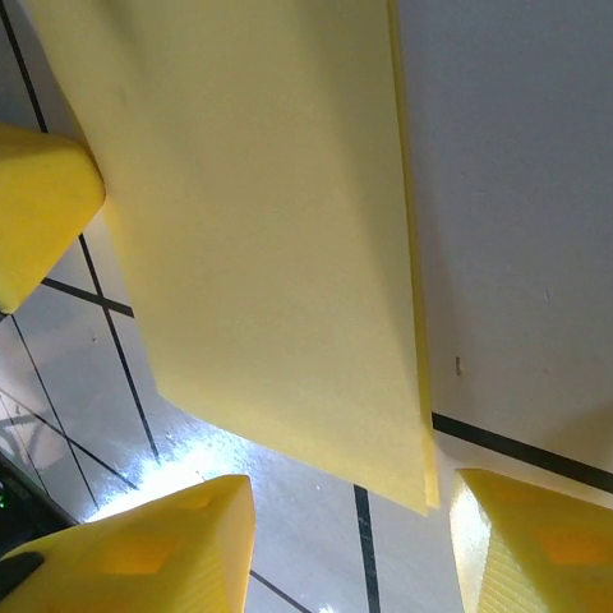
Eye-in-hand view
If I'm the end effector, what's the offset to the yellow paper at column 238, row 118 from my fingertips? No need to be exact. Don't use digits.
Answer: Left two centimetres, up six centimetres, forward three centimetres
